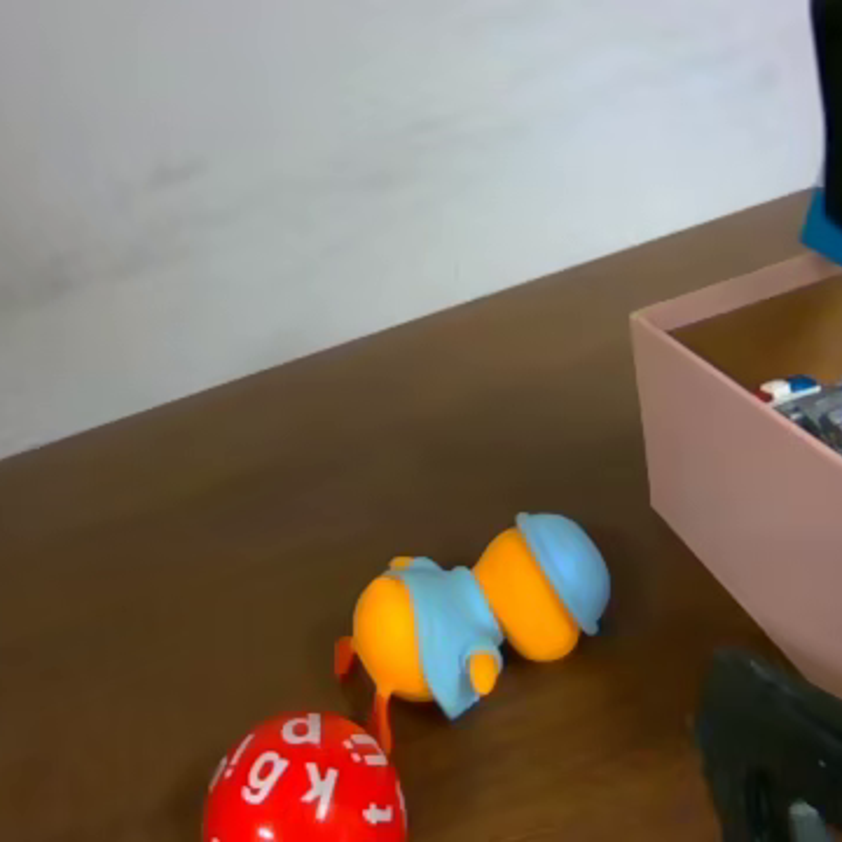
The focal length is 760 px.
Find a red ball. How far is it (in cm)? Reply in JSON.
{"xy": [305, 787], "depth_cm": 21.3}
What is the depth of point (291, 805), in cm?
21.0
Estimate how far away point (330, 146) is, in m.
0.56
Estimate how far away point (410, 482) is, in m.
0.43
